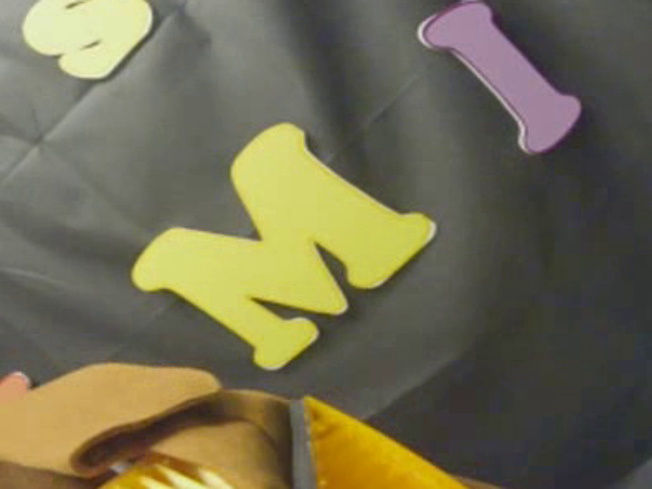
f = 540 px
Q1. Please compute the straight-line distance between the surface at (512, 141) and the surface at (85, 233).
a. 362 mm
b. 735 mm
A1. b. 735 mm

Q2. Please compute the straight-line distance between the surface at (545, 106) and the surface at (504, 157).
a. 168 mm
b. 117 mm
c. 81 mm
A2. b. 117 mm

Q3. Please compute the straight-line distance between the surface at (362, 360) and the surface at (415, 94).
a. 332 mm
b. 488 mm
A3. b. 488 mm

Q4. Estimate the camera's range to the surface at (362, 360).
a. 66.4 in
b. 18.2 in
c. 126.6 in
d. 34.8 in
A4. d. 34.8 in

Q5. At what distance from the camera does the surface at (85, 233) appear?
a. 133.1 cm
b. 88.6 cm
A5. b. 88.6 cm

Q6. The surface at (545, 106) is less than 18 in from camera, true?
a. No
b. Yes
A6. a. No

